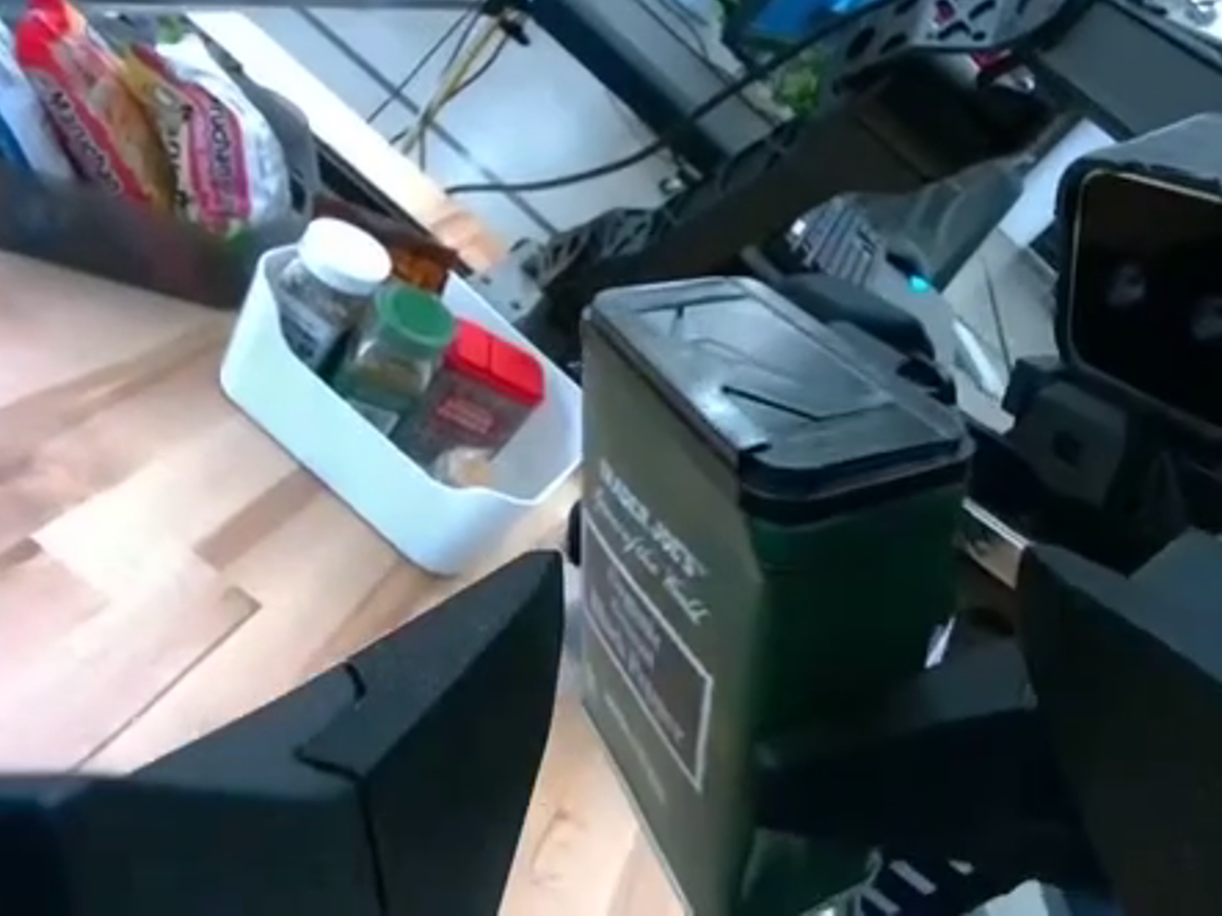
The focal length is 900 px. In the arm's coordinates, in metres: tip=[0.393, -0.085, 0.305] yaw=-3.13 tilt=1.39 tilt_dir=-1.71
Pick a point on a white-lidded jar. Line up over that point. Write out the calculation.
White-lidded jar: pixel (340, 266)
Spot straight below the gripper: (796, 583)
Offset right in the picture ≈ -0.088 m
Offset up in the picture ≈ 0.343 m
Picture right, in the arm's axes = (cos(yaw), sin(yaw)) = (cos(-3.13), sin(-3.13)) = (-1.000, -0.012)
Picture up, in the arm's axes = (-sin(yaw), cos(yaw)) = (0.012, -1.000)
Move = offset right × picture right + offset up × picture up = -0.088 × (-1.000, -0.012) + 0.343 × (0.012, -1.000) = (0.092, -0.342) m
Target = tip + move = (0.393, -0.085) + (0.092, -0.342) = (0.485, -0.427) m
Length of the move = √(0.092² + (-0.342)²) = 0.354 m
Lined up already (within 0.02 m)? 0.354 ≥ 0.02, so no
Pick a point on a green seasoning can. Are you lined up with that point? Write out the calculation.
Green seasoning can: pixel (390, 362)
Spot straight below the gripper: (796, 583)
Offset right in the picture ≈ -0.042 m
Offset up in the picture ≈ 0.326 m
Picture right, in the arm's axes = (cos(yaw), sin(yaw)) = (cos(-3.13), sin(-3.13)) = (-1.000, -0.012)
Picture up, in the arm's axes = (-sin(yaw), cos(yaw)) = (0.012, -1.000)
Move = offset right × picture right + offset up × picture up = -0.042 × (-1.000, -0.012) + 0.326 × (0.012, -1.000) = (0.046, -0.325) m
Target = tip + move = (0.393, -0.085) + (0.046, -0.325) = (0.439, -0.410) m
Length of the move = √(0.046² + (-0.325)²) = 0.328 m
Lined up (within 0.02 m)? 0.328 ≥ 0.02, so no
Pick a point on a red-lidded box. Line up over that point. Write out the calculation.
Red-lidded box: pixel (489, 387)
Spot straight below the gripper: (796, 583)
Offset right in the picture ≈ 0.013 m, ignoring height (the point only appears left of the landing spot because of the viewpoint)
Offset up in the picture ≈ 0.371 m
Picture right, in the arm's axes = (cos(yaw), sin(yaw)) = (cos(-3.13), sin(-3.13)) = (-1.000, -0.012)
Picture up, in the arm's axes = (-sin(yaw), cos(yaw)) = (0.012, -1.000)
Move = offset right × picture right + offset up × picture up = 0.013 × (-1.000, -0.012) + 0.371 × (0.012, -1.000) = (-0.009, -0.371) m
Target = tip + move = (0.393, -0.085) + (-0.009, -0.371) = (0.384, -0.456) m
Length of the move = √((-0.009)² + (-0.371)²) = 0.371 m
Lined up already (within 0.02 m)? 0.371 ≥ 0.02, so no
